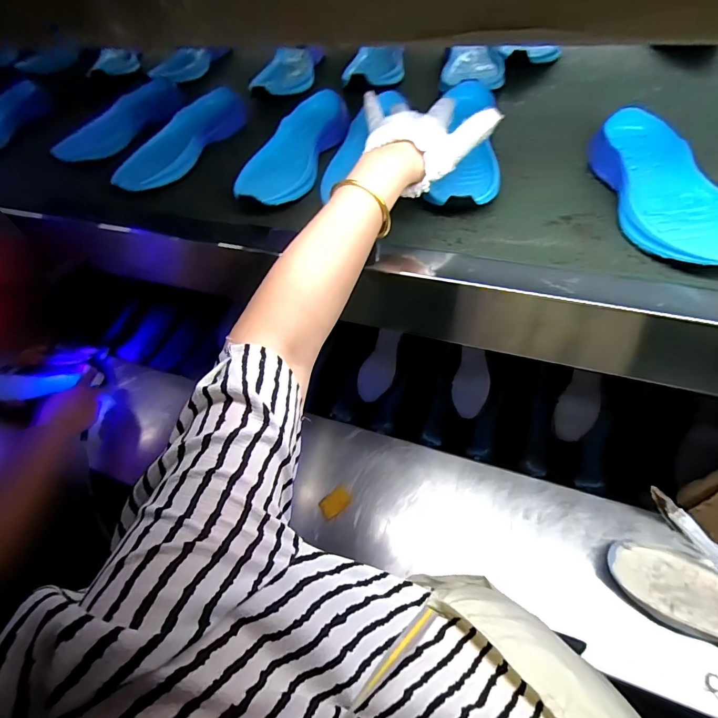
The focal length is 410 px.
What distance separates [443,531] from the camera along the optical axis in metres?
0.673

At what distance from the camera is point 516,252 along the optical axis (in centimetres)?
40.9

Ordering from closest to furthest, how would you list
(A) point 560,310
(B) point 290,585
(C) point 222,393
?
1. (B) point 290,585
2. (C) point 222,393
3. (A) point 560,310

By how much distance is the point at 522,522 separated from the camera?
0.654 meters

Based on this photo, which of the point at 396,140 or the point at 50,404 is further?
the point at 50,404

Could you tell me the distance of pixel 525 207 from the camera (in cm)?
45.2

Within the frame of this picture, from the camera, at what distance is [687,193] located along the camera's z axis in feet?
1.335

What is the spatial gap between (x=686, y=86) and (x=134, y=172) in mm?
767

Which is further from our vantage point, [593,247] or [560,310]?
[560,310]

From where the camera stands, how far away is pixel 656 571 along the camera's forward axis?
583mm

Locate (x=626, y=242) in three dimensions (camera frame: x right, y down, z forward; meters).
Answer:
(0.262, -0.114, 0.401)

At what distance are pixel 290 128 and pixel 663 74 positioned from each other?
534 millimetres

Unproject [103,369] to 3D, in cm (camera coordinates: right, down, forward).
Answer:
(-60.2, 2.5, 96.6)

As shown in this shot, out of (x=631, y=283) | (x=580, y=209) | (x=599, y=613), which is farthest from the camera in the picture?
(x=599, y=613)

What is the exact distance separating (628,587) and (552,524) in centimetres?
11.9

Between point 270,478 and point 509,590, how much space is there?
0.554m

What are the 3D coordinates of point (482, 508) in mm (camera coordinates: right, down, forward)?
(205, 247, 678)

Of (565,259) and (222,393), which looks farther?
(565,259)

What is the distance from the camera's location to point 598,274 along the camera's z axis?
14.96 inches

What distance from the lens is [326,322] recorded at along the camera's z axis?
33.7cm

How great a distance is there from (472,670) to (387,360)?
69.7 cm

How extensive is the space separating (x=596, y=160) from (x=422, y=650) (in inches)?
19.81

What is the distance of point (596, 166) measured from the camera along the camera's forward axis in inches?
18.13
